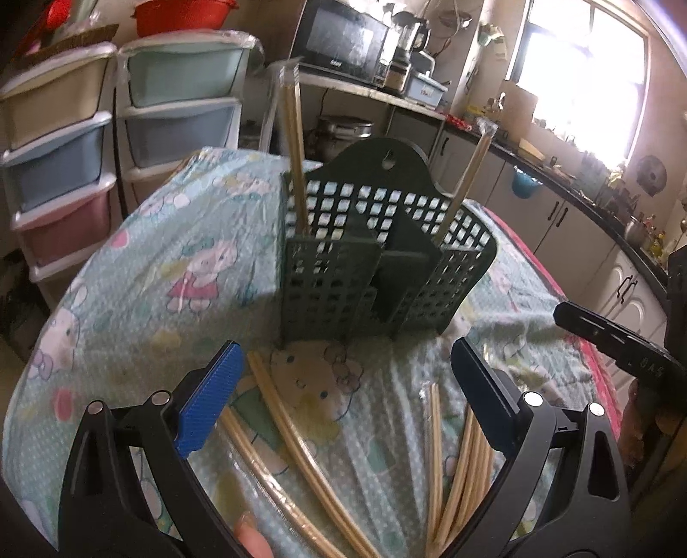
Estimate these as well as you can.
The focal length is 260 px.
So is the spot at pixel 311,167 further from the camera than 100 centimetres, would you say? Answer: no
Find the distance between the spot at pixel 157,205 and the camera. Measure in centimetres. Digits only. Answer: 29.4
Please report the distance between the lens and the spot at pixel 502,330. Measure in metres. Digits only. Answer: 0.273
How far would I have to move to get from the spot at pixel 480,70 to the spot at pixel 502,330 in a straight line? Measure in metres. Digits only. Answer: 2.091
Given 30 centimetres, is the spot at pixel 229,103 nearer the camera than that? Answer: no
